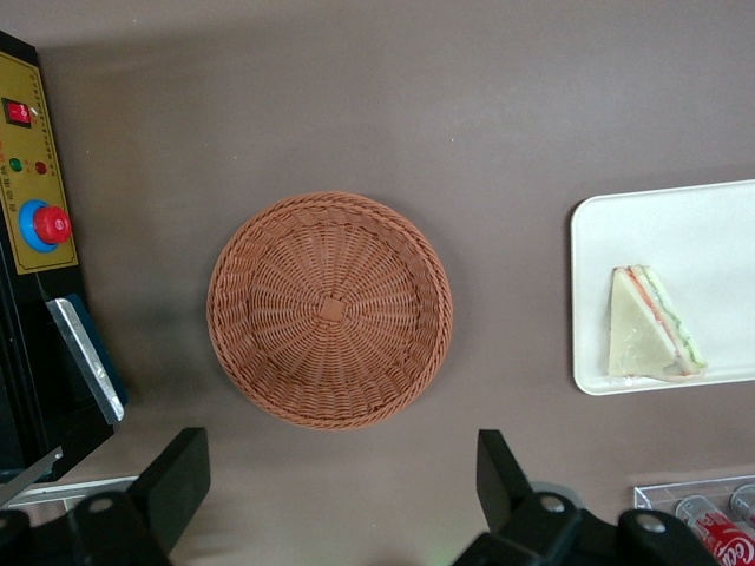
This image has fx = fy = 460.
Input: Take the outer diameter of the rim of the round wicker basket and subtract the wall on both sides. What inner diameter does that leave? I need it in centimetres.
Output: 27.3
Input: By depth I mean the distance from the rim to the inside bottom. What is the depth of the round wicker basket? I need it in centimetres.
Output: 4.6
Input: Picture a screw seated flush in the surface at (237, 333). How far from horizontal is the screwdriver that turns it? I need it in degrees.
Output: 32
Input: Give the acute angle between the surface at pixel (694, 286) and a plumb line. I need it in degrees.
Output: 90
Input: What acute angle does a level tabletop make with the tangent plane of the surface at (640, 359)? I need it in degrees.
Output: 88
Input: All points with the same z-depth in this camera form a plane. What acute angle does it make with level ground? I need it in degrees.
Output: 11
